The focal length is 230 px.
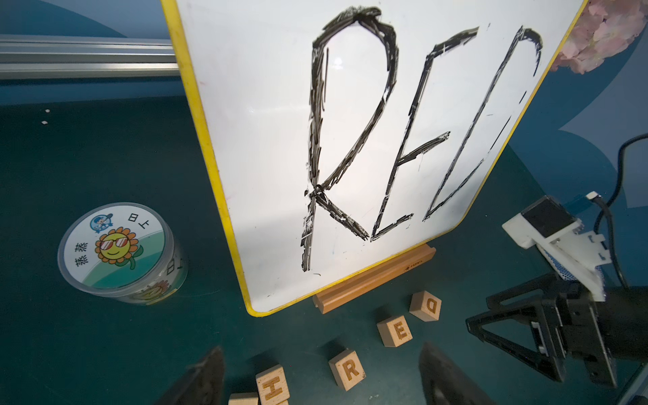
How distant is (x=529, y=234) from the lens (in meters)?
0.219

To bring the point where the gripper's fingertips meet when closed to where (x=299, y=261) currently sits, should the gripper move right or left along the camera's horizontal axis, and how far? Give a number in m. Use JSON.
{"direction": "left", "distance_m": 0.020}

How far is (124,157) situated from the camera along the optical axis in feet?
1.060

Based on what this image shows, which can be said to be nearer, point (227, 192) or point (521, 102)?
point (227, 192)

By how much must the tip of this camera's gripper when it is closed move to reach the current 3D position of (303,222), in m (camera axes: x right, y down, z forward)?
(-0.014, -0.048, 0.098)

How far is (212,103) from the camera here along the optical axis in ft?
0.370

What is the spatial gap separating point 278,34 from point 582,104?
75.3cm

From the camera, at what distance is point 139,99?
1.197 feet

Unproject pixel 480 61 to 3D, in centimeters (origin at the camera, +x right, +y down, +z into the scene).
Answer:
(13.2, -12.2, 18.6)

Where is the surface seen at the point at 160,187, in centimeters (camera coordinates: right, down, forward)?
(-22.4, -4.4, 32.0)

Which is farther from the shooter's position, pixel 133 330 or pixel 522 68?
pixel 133 330

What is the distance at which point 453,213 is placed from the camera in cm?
32.7

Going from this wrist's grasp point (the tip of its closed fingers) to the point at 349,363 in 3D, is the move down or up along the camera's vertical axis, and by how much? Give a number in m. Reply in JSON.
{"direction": "down", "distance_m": 0.108}

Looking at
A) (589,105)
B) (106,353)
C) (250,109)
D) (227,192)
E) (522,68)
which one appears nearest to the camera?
(250,109)

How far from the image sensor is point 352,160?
7.07 inches

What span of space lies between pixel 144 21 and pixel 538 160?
0.859 m

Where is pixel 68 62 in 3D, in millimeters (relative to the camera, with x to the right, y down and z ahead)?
(-307, -181, 278)

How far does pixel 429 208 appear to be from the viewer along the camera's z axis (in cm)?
28.4

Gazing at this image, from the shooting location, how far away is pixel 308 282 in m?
0.249

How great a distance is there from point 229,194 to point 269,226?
0.138 ft

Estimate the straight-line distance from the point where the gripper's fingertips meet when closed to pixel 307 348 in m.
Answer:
0.221

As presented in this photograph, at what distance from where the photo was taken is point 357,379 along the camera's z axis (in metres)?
0.263

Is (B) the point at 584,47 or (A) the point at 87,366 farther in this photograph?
(B) the point at 584,47

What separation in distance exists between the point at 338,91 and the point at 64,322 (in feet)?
1.137

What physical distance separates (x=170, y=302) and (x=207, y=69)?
0.857ft

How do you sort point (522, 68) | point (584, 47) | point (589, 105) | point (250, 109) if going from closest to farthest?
point (250, 109)
point (522, 68)
point (584, 47)
point (589, 105)

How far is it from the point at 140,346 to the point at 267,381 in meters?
0.145
